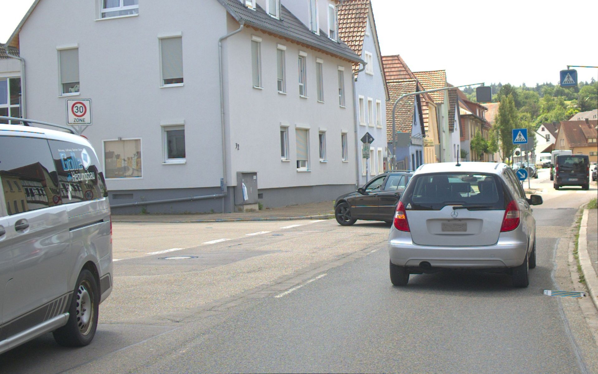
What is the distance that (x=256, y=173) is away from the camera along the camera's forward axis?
3658 cm

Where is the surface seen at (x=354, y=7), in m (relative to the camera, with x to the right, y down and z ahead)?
(2.96, -9.04, 55.14)

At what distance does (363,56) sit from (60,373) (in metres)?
42.1

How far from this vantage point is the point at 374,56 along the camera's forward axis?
5435 centimetres

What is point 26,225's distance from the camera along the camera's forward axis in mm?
7138

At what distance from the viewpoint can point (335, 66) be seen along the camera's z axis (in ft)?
153

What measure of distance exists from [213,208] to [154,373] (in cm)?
2843

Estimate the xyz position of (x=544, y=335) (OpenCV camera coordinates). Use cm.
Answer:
(231, 141, 994)

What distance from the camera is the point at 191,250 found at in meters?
20.8

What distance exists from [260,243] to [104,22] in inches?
724

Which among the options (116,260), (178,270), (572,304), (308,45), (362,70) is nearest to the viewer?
(116,260)

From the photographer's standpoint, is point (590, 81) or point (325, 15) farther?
point (590, 81)

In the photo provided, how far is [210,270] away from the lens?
16046mm

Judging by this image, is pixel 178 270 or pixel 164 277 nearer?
pixel 164 277

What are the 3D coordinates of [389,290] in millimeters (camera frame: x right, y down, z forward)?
(1176, 1349, 13523)

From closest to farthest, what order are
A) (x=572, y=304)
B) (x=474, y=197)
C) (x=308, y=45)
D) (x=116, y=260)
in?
(x=116, y=260)
(x=572, y=304)
(x=474, y=197)
(x=308, y=45)

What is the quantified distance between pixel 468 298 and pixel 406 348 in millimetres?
3854

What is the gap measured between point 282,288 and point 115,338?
176 inches

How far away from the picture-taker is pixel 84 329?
30.5 ft

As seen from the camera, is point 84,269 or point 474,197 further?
point 474,197

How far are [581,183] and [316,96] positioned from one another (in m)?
21.1

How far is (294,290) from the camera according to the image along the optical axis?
13528mm

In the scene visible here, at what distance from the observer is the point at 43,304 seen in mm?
7889
